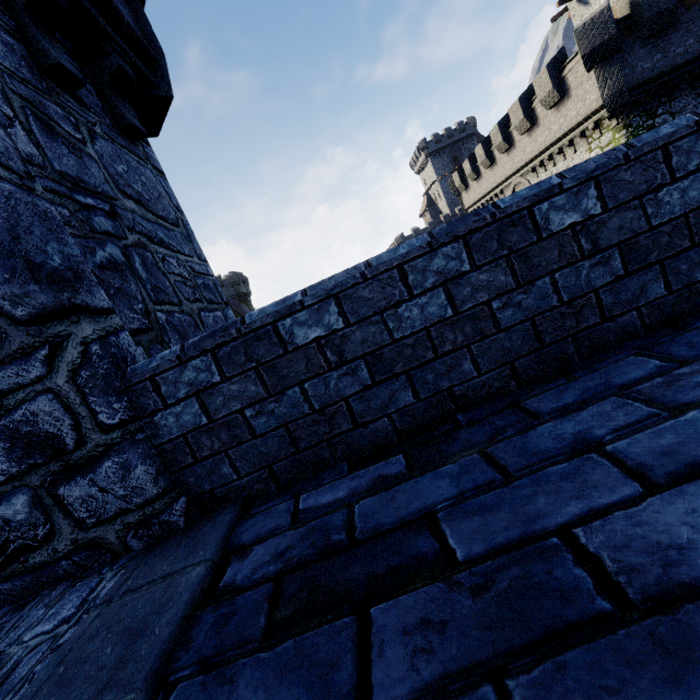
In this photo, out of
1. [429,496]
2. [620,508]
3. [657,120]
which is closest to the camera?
[620,508]

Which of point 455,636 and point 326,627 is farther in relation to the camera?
point 326,627

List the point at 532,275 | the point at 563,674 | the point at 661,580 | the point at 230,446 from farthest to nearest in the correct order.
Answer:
the point at 230,446 > the point at 532,275 > the point at 661,580 > the point at 563,674

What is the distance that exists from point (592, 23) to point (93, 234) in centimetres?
2230

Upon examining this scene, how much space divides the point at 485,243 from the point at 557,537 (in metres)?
1.43

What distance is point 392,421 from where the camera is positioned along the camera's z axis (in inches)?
79.9

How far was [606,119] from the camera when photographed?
1719 cm

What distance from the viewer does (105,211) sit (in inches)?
117

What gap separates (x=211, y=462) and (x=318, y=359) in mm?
883

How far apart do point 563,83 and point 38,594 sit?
25728 millimetres

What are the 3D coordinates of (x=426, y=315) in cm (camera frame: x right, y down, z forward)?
(42, -19, 194)

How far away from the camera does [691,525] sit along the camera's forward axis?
0.89 metres

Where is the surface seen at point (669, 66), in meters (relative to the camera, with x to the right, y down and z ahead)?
(14.27, -12.66, 15.61)

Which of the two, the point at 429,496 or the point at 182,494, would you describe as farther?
the point at 182,494

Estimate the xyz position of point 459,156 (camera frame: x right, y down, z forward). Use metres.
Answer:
(21.75, -38.20, 69.25)

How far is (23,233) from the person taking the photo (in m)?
1.83

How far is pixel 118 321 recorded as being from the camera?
2.22 m

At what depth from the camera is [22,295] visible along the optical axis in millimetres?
1814

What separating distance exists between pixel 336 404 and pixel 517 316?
1.13 meters

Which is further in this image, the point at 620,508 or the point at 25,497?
the point at 25,497

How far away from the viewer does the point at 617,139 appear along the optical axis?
1708 centimetres

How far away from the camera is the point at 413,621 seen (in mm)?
954

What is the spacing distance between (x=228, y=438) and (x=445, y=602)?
4.78 feet
